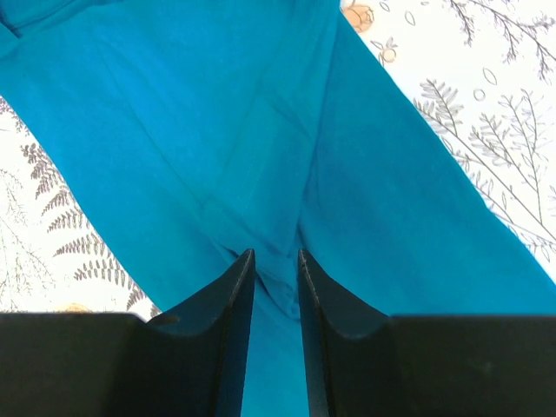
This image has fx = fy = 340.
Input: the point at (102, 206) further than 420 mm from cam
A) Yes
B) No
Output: B
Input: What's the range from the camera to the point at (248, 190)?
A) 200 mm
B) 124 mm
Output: A
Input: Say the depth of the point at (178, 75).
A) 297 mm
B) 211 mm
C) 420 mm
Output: B
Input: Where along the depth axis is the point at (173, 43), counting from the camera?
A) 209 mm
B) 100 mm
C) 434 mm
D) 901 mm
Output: A
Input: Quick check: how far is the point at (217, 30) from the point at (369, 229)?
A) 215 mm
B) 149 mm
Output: B
